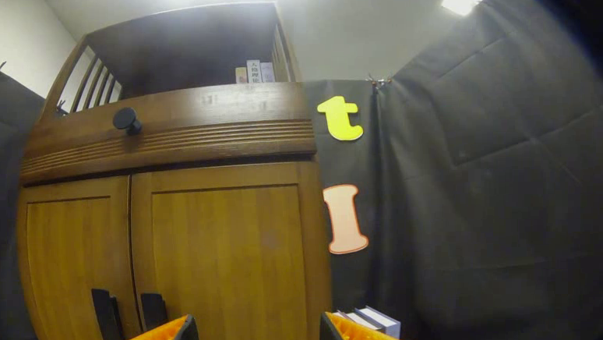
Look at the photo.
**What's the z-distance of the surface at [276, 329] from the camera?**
approximately 0.283 m

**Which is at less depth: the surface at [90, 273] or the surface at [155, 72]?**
the surface at [90, 273]

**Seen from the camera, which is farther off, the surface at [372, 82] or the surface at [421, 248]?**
the surface at [372, 82]

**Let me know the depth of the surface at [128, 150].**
approximately 0.321 m

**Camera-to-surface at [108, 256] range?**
approximately 0.264 m

